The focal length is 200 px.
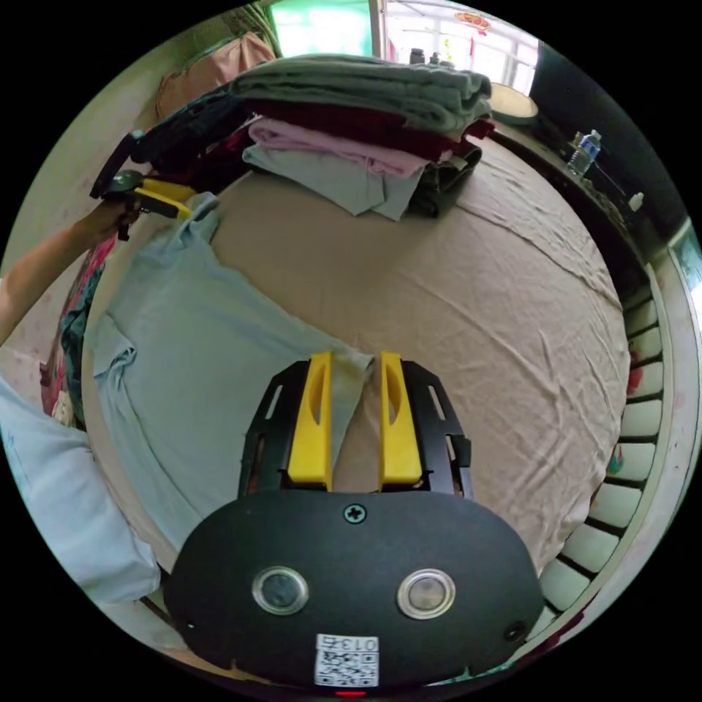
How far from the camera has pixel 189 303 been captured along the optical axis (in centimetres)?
23.0

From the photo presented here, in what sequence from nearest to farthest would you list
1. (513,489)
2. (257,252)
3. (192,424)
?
(513,489) < (192,424) < (257,252)

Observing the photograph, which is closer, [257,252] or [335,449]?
[335,449]

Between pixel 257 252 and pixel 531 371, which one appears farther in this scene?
pixel 257 252

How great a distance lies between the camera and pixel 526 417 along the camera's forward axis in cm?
17.1

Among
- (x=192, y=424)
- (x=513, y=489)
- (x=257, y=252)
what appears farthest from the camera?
(x=257, y=252)

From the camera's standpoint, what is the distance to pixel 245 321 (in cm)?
21.5

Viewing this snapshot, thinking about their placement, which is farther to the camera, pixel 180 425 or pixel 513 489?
pixel 180 425

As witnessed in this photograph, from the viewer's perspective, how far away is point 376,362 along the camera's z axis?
195mm

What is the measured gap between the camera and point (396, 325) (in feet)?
0.663

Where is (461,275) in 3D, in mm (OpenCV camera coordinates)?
(129, -96, 211)

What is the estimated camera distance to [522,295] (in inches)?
7.91

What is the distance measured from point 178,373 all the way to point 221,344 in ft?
0.268

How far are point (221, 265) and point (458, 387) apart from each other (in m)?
0.334

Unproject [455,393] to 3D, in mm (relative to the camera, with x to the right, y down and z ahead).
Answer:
(101, 36, 184)

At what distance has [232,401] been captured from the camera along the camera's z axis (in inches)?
7.71

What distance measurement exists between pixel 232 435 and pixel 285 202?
0.331 meters

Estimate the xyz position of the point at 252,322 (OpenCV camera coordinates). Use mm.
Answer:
(-113, -38, 214)

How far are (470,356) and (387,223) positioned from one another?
194mm

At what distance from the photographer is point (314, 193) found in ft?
0.836

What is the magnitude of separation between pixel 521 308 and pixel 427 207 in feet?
0.578

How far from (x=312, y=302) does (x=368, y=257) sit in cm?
8.5

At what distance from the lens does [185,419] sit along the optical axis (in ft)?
0.639
